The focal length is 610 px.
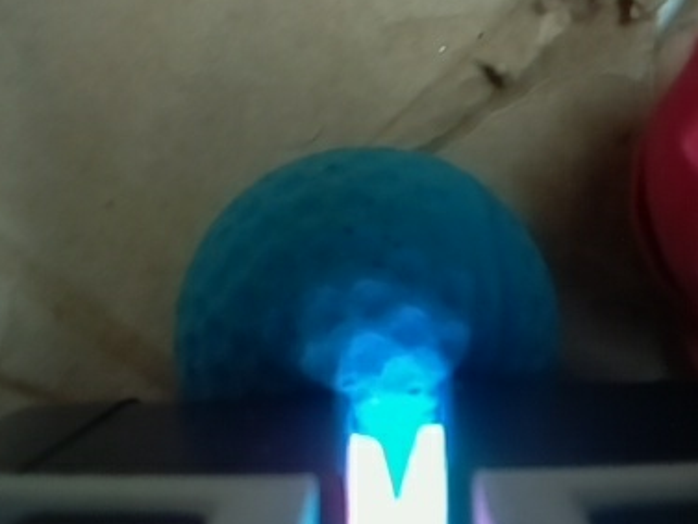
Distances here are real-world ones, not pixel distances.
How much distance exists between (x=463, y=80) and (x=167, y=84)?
3.8 cm

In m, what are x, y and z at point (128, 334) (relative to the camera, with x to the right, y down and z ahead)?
(-0.031, 0.010, 0.087)

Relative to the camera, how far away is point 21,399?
3.56 inches

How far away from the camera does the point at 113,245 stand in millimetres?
83

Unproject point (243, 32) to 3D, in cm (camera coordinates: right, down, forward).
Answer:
(-1.3, -2.9, 7.5)

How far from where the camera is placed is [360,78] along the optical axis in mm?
76

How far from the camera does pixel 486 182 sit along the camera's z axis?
0.079 meters

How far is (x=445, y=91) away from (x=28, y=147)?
0.055 metres

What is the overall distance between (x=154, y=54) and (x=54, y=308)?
38mm

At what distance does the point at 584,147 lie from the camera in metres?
0.078

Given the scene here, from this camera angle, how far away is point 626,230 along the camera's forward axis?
0.266 feet

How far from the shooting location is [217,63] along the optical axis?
0.249 feet

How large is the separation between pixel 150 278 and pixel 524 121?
0.178 ft

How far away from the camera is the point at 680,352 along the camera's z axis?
0.283 feet

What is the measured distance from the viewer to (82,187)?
3.19 inches

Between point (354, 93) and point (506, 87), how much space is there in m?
0.019

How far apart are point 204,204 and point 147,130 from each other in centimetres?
1.2

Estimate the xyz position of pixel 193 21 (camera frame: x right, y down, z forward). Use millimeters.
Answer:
(-19, -30, 74)
